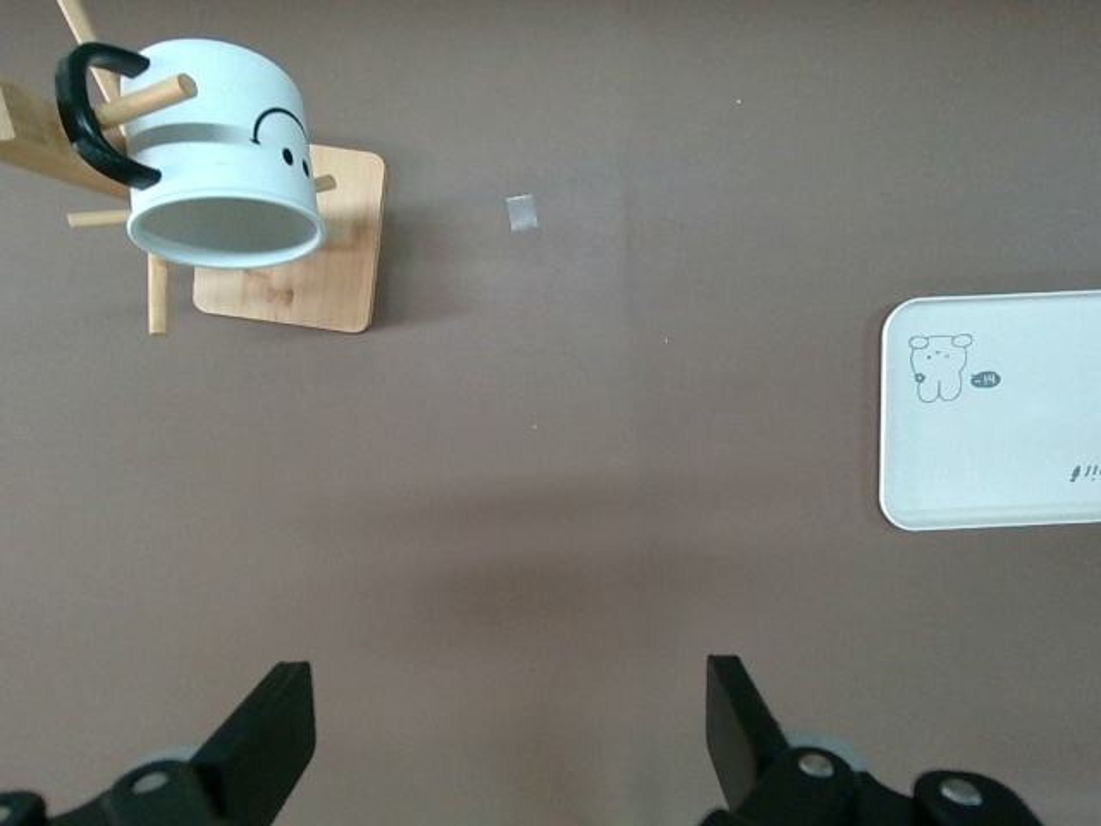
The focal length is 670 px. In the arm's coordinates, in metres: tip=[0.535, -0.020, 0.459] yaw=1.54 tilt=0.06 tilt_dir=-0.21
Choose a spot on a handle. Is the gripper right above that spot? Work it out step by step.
Handle: at (105, 159)
Going straight down, the gripper lands at: (550, 416)
Error right in the image ≈ -0.189 m
Error up in the image ≈ 0.161 m
Image right, in the arm's axes = (cos(yaw), sin(yaw)) = (cos(1.54), sin(1.54)) = (0.031, 1.000)
Image up, in the arm's axes = (-sin(yaw), cos(yaw)) = (-1.000, 0.031)
Move = error right × image right + error up × image up = -0.189 × (0.031, 1.000) + 0.161 × (-1.000, 0.031) = (-0.167, -0.184) m
New position = tip + move = (0.535, -0.020) + (-0.167, -0.184) = (0.368, -0.204) m
Distance to move = √((-0.167)² + (-0.184)²) = 0.248 m
Lined up (within 0.02 m)? 0.248 ≥ 0.02, so no
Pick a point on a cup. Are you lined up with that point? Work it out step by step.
Cup: at (215, 171)
Going straight down, the gripper lands at: (550, 416)
Error right in the image ≈ -0.147 m
Error up in the image ≈ 0.159 m
Image right, in the arm's axes = (cos(yaw), sin(yaw)) = (cos(1.54), sin(1.54)) = (0.031, 1.000)
Image up, in the arm's axes = (-sin(yaw), cos(yaw)) = (-1.000, 0.031)
Move = error right × image right + error up × image up = -0.147 × (0.031, 1.000) + 0.159 × (-1.000, 0.031) = (-0.164, -0.142) m
New position = tip + move = (0.535, -0.020) + (-0.164, -0.142) = (0.371, -0.162) m
Distance to move = √((-0.164)² + (-0.142)²) = 0.217 m
Lined up (within 0.02 m)? 0.217 ≥ 0.02, so no
